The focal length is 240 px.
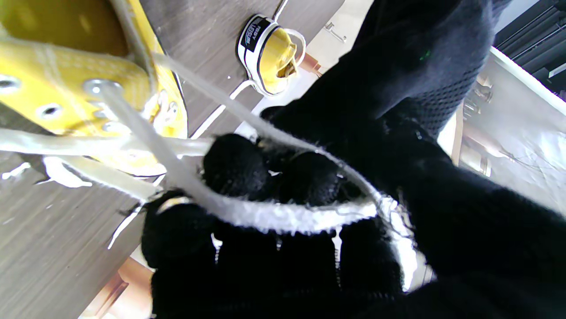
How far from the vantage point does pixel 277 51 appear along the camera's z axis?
0.287 m

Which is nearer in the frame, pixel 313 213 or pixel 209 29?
pixel 313 213

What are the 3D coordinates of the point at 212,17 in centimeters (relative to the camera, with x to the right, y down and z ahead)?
(-6.2, -13.2, 21.7)

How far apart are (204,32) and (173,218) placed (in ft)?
0.669

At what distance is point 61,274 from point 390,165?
340mm

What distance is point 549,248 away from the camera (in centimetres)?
4.6

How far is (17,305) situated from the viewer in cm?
21.2

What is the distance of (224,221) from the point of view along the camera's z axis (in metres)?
0.074

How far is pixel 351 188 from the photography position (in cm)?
8.5

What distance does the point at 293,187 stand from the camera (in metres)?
0.078

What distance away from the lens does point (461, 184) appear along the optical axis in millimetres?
61

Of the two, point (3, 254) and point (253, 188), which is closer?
point (253, 188)

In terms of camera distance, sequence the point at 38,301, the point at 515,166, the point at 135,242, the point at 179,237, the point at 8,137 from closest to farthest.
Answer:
the point at 179,237, the point at 8,137, the point at 38,301, the point at 135,242, the point at 515,166

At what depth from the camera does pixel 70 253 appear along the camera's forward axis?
24.2cm

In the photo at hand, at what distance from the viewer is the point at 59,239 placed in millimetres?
215

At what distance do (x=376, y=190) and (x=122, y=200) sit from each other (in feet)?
0.954

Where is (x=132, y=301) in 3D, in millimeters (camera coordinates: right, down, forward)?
(-241, 223, 388)

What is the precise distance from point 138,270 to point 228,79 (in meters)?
0.347

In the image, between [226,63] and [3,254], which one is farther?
[226,63]

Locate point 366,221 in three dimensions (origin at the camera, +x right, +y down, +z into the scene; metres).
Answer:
(0.030, 0.020, 0.084)

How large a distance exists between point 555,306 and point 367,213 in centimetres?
4.7

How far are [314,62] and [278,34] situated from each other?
0.370 meters

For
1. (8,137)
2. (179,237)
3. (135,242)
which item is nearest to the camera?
(179,237)
